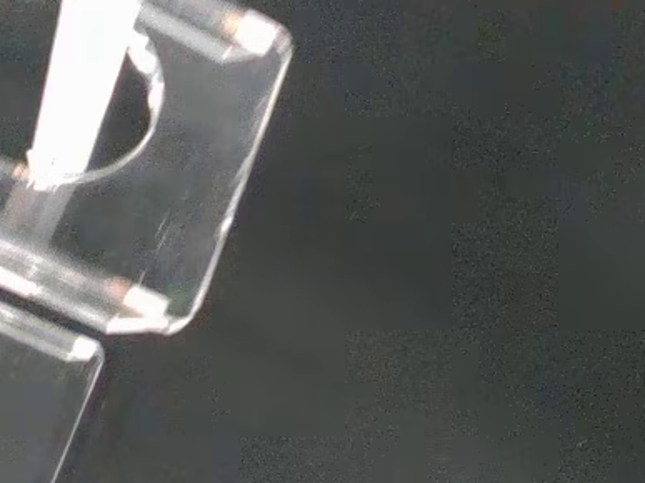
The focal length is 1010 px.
In this image, the depth of point <454, 14> is roughly 0.555 metres.
Measured from the camera, the farther of point <382, 237> and point <637, 187> is point <637, 187>.
Looking through the camera, point <562, 323> is about 0.477 metres away.
From the camera's viewpoint, the closer of point <512, 308> and point <334, 425> is point <334, 425>.
The distance between the lens and point <320, 458> is 0.389 metres.
The distance of point <334, 425> from point <382, 237> is about 0.098 metres.
The segment joining point <454, 14> and point <562, 323> has a length of 0.181 metres.
